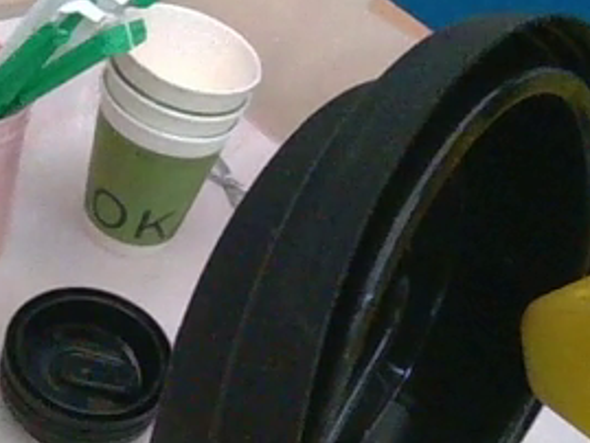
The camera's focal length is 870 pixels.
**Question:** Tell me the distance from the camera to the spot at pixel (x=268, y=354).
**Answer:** roughly 0.072m

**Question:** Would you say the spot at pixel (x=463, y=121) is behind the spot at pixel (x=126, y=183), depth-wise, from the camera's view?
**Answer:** no

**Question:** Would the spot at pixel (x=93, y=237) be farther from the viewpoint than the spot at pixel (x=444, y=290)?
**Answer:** yes

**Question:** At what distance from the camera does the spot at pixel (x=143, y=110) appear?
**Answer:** roughly 0.484m

